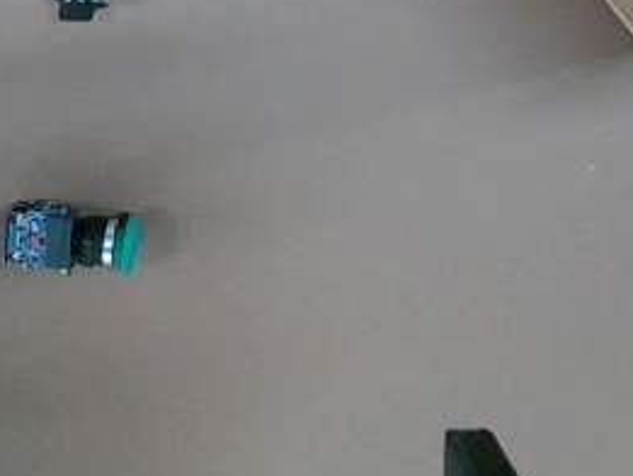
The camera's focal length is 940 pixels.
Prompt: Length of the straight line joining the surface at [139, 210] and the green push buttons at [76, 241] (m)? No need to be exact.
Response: About 0.05 m, straight-line.

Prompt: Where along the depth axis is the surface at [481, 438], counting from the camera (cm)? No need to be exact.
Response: Maybe 15 cm.

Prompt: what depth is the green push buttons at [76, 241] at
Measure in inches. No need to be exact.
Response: Around 22 in.

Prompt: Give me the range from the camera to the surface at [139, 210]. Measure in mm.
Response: 589 mm.

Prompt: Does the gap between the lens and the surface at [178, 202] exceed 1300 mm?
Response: No

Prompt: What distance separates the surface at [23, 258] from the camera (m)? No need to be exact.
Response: Somewhere near 0.56 m.

